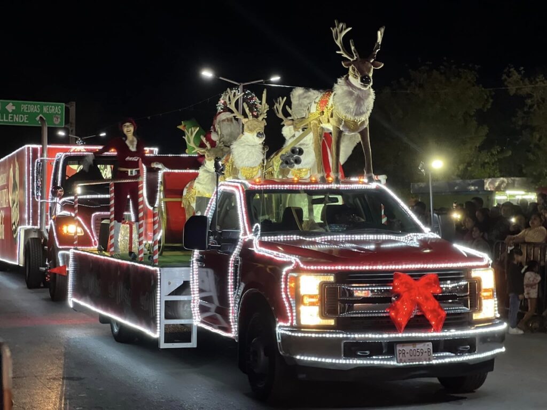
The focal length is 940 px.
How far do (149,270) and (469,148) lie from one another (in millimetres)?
44662

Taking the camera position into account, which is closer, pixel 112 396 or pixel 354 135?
pixel 112 396

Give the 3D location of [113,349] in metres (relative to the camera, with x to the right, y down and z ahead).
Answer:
(-1.95, 1.76, 11.40)

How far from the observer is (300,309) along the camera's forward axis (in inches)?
293

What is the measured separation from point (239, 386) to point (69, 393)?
1597mm

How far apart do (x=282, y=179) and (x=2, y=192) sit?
16.4 metres

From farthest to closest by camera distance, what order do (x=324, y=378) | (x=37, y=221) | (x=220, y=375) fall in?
(x=37, y=221) > (x=220, y=375) > (x=324, y=378)

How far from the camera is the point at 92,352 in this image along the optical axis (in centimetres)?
1117

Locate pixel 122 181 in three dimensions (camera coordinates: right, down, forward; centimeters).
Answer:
(-210, -32, 1297)

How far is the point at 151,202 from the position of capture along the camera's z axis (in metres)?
13.3

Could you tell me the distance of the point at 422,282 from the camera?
7.54 m

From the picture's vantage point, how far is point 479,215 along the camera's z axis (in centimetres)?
1515

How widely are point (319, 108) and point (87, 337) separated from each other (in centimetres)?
436

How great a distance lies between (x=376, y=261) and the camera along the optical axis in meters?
7.52

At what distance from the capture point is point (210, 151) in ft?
45.1

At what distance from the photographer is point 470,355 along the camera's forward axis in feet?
25.3

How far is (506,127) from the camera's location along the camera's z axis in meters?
62.1

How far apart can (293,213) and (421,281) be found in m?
1.86

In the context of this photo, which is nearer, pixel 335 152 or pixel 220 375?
pixel 220 375

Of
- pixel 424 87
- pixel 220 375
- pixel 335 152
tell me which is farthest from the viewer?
pixel 424 87

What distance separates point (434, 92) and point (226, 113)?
40140mm

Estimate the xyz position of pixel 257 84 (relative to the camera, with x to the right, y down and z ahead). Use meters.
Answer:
(-0.57, -4.24, 32.75)

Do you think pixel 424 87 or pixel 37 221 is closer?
pixel 37 221
